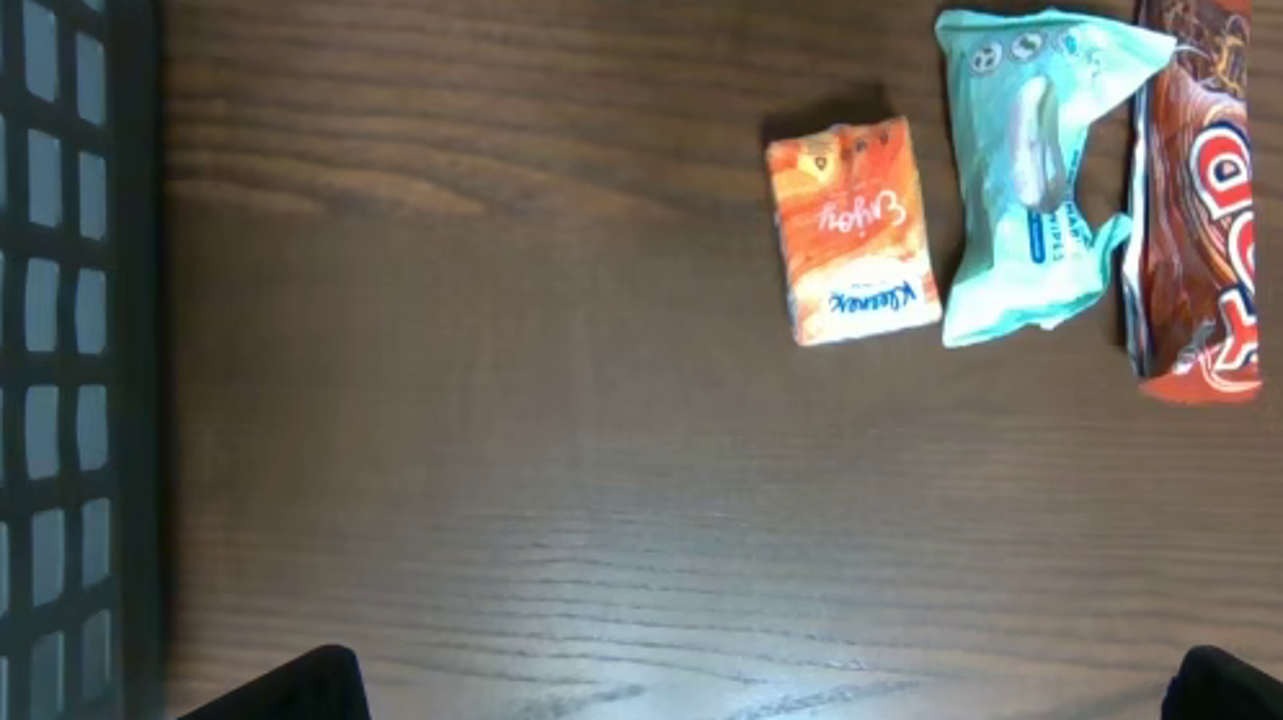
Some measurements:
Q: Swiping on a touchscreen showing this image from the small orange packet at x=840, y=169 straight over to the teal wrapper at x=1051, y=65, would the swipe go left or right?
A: right
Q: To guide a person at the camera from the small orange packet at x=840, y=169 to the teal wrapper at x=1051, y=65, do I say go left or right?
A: right
